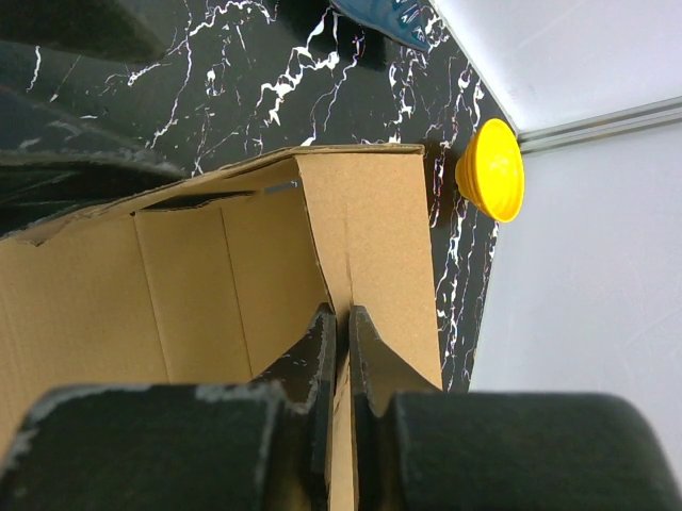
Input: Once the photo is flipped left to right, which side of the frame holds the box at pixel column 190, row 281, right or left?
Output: right
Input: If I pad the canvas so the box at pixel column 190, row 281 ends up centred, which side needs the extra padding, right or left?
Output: left
